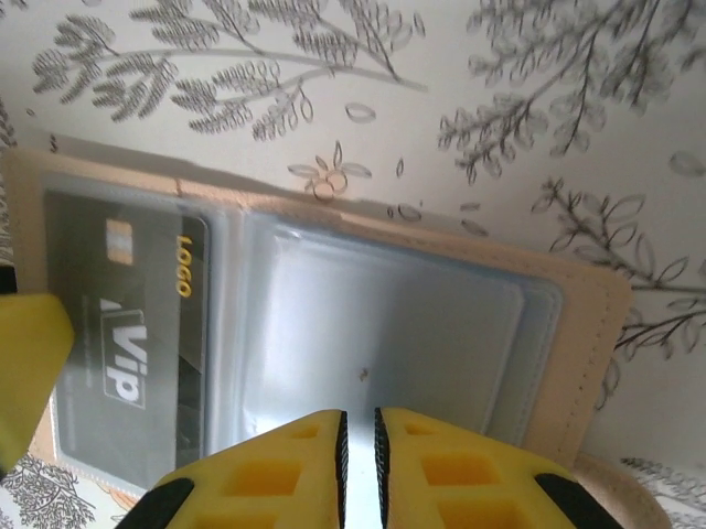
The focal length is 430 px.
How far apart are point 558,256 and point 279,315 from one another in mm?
63

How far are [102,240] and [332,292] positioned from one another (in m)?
0.066

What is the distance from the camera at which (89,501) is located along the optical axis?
0.162m

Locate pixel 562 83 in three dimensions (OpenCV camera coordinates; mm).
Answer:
(37, -33, 77)

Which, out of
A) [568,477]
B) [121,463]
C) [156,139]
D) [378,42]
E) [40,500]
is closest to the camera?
[568,477]

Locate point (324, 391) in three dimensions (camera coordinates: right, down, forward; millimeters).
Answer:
(-8, 31, 105)

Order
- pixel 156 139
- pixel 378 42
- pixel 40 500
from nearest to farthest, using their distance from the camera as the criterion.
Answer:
pixel 378 42 → pixel 156 139 → pixel 40 500

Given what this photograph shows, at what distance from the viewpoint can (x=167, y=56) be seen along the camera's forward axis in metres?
0.104

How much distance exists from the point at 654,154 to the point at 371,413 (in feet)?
0.258

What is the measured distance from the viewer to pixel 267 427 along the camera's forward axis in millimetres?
114

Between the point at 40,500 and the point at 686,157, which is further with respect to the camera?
the point at 40,500

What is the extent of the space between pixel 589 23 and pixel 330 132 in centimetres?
5.2

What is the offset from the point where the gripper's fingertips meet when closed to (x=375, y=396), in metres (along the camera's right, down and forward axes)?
(0.003, -0.005, 0.007)

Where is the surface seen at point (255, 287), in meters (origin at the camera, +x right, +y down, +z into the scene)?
(-0.024, 0.005, 0.103)

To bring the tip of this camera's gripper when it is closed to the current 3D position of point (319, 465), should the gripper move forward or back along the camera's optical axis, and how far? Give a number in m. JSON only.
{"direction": "back", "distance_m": 0.027}

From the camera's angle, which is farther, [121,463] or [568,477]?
[121,463]

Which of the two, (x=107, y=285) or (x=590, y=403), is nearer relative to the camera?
(x=590, y=403)

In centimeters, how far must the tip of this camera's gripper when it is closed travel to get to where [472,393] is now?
2.5

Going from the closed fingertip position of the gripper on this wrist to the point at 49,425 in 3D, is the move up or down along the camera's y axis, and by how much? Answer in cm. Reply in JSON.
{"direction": "down", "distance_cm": 1.9}

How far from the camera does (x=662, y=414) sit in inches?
3.35

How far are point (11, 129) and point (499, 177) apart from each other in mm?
141

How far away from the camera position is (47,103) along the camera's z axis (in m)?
0.121

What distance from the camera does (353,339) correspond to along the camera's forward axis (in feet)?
0.324

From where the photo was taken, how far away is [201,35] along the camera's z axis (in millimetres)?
100

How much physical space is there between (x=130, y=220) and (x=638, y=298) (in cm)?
11.6

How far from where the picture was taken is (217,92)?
4.01 inches

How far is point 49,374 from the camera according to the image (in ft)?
0.358
